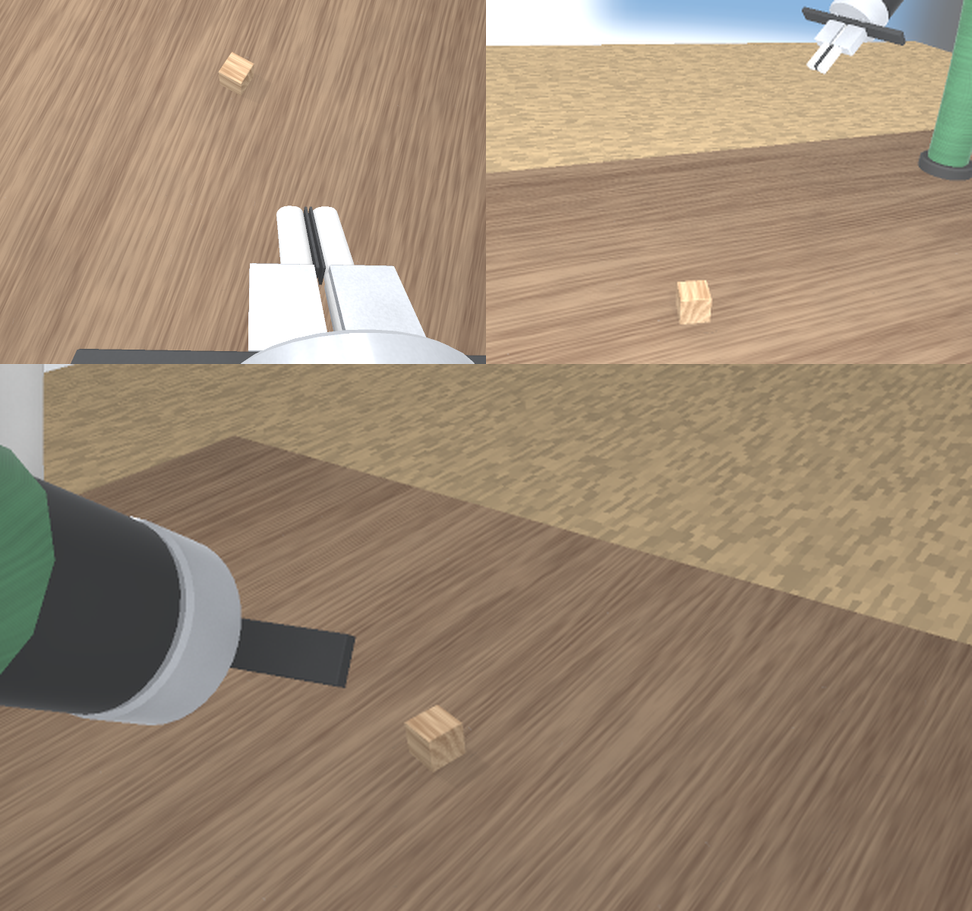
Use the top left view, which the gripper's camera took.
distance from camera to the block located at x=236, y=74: 352 millimeters
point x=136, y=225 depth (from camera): 347 millimeters
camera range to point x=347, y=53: 392 millimeters
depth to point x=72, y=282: 335 millimeters
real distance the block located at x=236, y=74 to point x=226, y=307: 256 millimeters
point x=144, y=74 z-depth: 384 millimeters
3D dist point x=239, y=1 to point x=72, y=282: 389 millimeters
